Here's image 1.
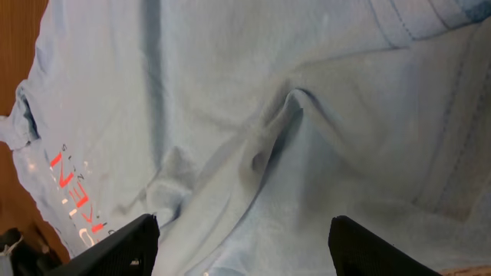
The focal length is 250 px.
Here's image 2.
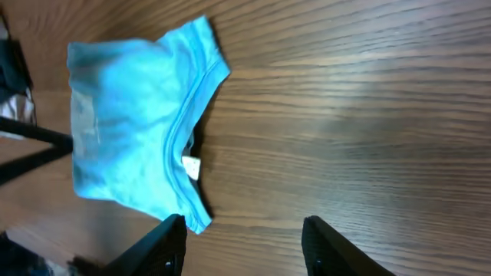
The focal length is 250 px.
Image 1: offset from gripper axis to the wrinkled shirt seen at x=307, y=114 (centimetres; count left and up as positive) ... -3.4, 2.6
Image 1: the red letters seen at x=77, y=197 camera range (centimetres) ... 37.8
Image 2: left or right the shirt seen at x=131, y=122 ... left
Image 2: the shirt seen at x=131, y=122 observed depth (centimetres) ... 29.0
